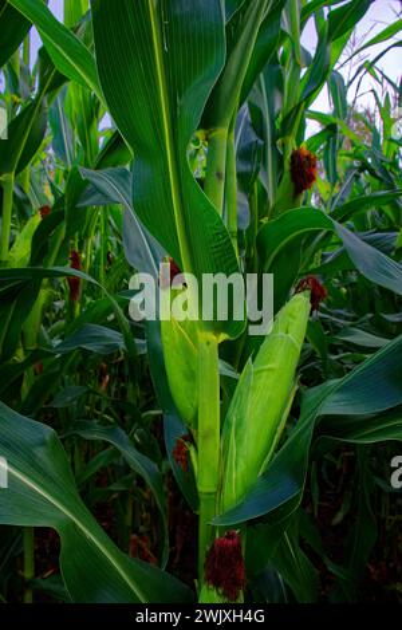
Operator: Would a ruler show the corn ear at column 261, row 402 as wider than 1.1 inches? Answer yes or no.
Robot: yes
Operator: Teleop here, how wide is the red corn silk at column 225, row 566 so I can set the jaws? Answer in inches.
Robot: 1.5 inches
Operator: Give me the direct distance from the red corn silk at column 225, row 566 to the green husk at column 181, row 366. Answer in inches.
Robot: 8.3 inches
